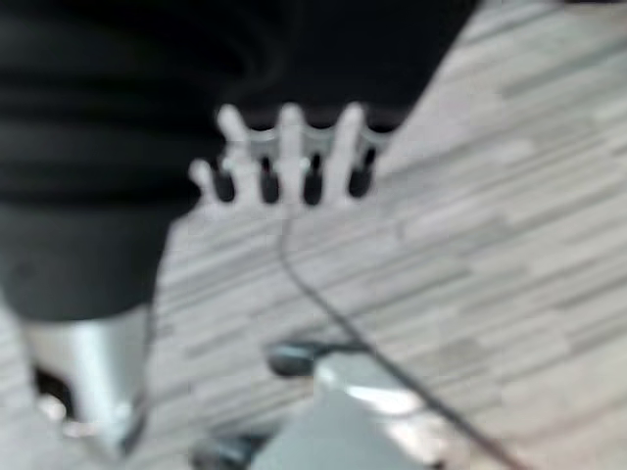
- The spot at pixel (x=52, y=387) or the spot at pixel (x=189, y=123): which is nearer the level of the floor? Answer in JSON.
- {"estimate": "spot at pixel (x=52, y=387)"}
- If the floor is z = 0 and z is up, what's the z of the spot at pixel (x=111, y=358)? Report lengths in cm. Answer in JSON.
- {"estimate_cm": 45.4}
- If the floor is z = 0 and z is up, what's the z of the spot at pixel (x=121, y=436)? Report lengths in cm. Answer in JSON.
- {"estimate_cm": 40.1}
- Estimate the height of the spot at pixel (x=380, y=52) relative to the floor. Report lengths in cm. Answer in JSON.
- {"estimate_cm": 57.5}
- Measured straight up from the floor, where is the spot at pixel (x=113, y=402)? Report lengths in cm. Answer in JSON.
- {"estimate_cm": 42.5}
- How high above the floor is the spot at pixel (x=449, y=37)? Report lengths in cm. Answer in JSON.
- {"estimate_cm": 55.8}
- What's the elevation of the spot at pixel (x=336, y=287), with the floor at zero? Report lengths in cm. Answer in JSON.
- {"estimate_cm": 0.0}
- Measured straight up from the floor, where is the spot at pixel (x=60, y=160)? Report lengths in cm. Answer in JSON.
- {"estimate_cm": 56.1}
